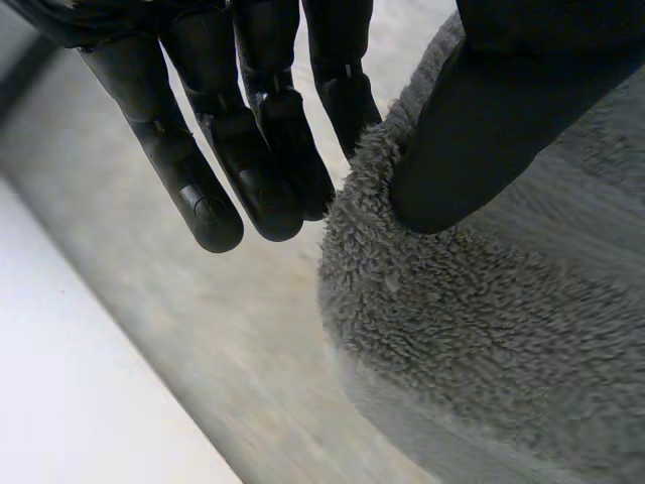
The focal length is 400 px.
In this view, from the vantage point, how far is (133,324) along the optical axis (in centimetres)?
68.1

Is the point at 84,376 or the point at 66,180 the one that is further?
the point at 66,180

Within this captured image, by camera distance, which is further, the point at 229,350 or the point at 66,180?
the point at 66,180

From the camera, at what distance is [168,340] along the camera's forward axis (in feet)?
2.113

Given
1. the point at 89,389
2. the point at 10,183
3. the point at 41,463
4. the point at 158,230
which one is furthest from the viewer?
the point at 10,183

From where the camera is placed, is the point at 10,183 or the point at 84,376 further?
the point at 10,183

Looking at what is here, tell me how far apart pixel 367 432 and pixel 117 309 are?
1.603 feet

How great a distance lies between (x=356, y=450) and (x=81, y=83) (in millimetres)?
995

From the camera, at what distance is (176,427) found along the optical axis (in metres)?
0.566

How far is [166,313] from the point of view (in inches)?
26.06

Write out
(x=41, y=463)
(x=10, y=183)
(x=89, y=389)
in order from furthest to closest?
(x=10, y=183) → (x=89, y=389) → (x=41, y=463)

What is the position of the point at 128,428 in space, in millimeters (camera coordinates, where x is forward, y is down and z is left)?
(539, 251, 268)

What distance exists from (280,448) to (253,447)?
0.135 feet

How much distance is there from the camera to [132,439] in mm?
528

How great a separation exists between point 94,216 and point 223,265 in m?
0.349

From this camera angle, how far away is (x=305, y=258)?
1.959 ft

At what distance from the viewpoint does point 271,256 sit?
62.1 cm

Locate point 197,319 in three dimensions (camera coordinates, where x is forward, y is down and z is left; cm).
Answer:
(63.6, 11.9, 20.4)

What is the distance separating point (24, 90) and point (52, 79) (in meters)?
0.091

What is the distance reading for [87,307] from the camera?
0.699 meters

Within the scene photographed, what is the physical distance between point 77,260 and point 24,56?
64.9 cm

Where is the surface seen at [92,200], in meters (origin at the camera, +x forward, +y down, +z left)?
(0.816, -0.094, 0.480)

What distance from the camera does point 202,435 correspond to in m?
0.580
